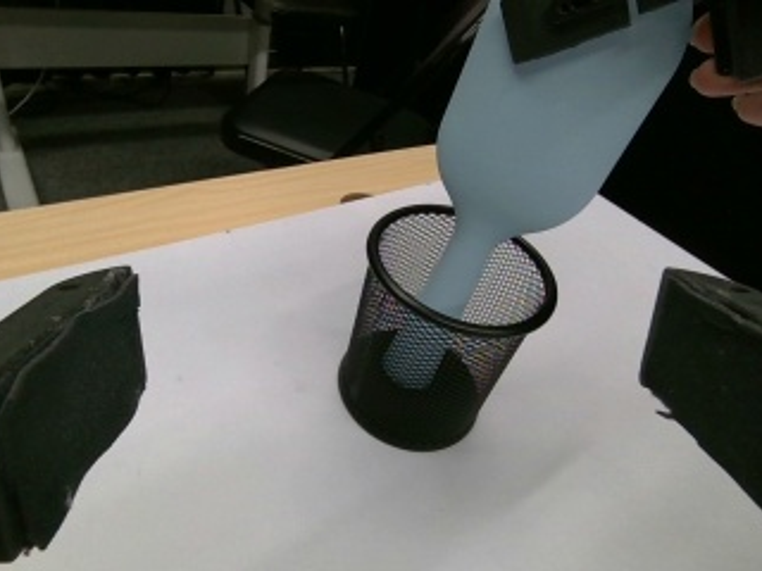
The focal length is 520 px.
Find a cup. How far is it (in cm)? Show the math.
Pixel: (446, 346)
Endpoints: (359, 300), (506, 363)
Size in the image = sqrt((506 - 359)**2 + (363 - 300)**2) = 160 px
Physical size ~ 7.3 cm
Depth = focal length * physical size / size in the image = 520 * 7.3 / 160 = 23.7 cm
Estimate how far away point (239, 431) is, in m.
0.261
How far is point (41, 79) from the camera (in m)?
1.770
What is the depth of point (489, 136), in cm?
20.4
